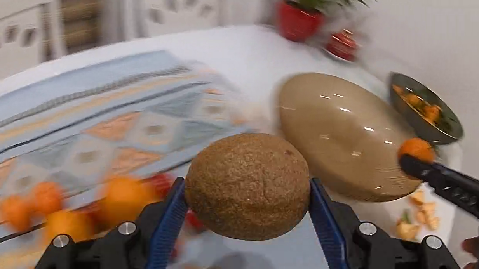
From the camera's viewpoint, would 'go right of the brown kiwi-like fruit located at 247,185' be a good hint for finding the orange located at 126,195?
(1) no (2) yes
1
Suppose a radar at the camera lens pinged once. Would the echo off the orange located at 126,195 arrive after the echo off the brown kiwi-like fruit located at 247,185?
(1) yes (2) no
1
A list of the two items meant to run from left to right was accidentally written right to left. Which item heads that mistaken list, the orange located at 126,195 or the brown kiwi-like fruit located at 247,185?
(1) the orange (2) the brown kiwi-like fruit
2
